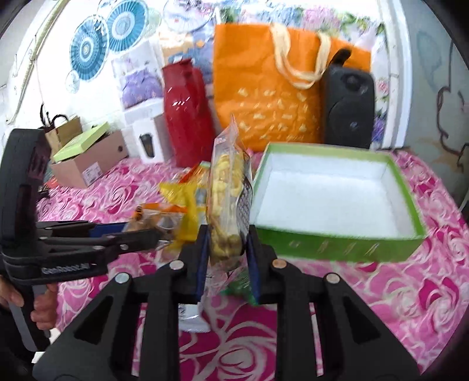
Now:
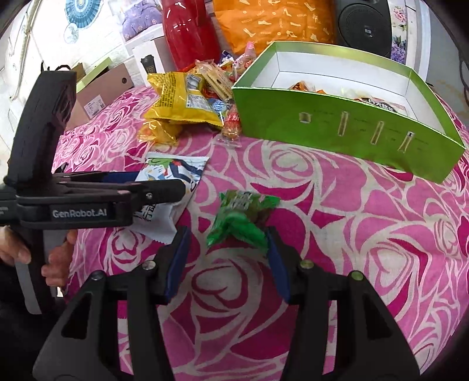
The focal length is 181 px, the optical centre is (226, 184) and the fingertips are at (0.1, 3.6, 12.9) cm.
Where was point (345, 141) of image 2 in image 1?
[323, 253]
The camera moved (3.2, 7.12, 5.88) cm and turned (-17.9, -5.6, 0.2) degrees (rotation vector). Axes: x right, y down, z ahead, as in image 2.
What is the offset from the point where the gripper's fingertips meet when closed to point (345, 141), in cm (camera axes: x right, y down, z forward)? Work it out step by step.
Same point in image 1: (323, 253)
Lens distortion: too large to triangulate
Depth by eye ≈ 14.7 cm
Right of the camera ≈ 11.8 cm
Down from the camera ≈ -4.3 cm
Offset = (right, down, depth) − fingertips = (11.8, -4.3, 14.7) − (0.1, 3.6, 12.9) = (11.7, -7.9, 1.8) cm
Between the fingers? no
